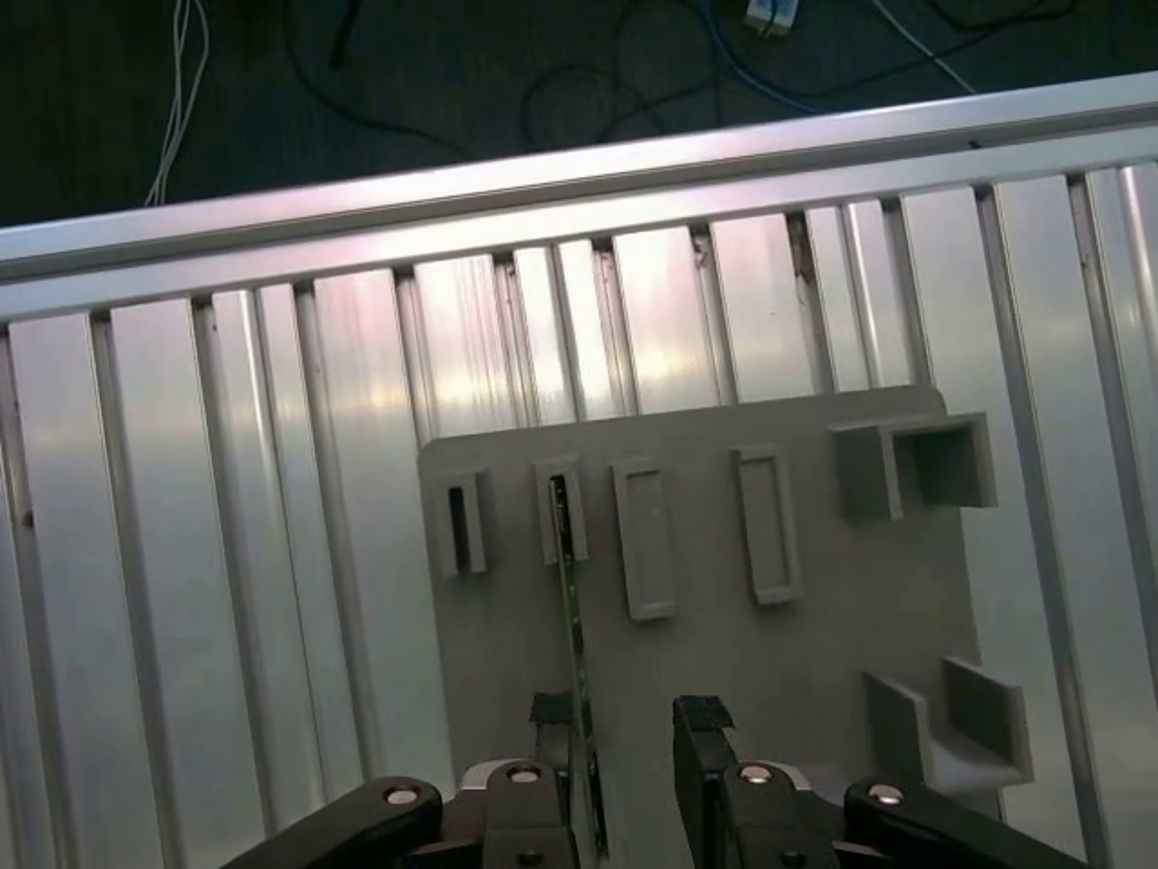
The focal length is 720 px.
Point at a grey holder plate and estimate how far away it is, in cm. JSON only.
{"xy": [742, 578], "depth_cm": 27.4}
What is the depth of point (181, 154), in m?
1.097
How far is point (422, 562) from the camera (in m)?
0.278
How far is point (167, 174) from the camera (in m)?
1.096
